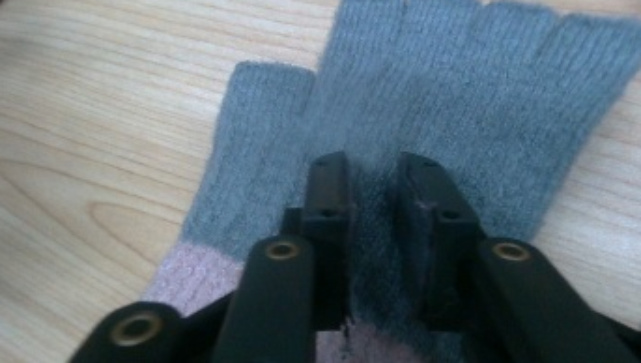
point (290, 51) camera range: 14.7 centimetres
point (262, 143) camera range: 11.0 centimetres
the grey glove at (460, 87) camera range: 10.1 centimetres
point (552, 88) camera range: 10.0 centimetres
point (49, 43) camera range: 17.2 centimetres
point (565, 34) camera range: 9.8 centimetres
